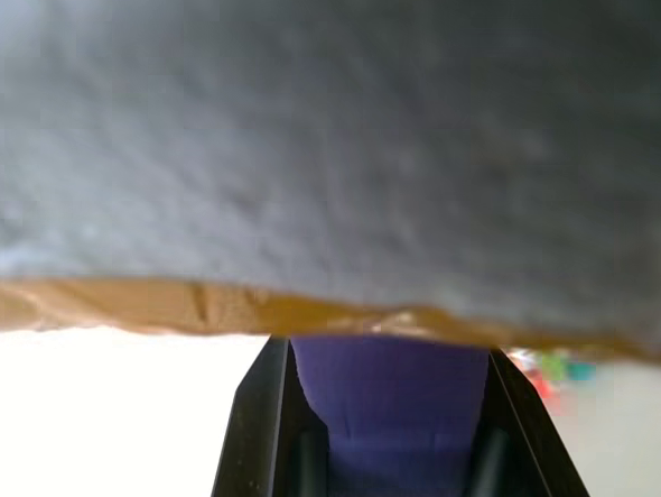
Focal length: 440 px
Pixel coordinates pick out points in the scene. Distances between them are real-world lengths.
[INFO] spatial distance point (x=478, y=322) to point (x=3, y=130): 3 inches
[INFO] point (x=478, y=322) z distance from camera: 2 inches
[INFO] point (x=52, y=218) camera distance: 3 inches
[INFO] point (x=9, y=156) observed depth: 3 inches
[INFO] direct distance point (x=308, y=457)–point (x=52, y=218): 2 inches
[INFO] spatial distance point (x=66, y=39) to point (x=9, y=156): 1 inch
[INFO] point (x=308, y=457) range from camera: 2 inches
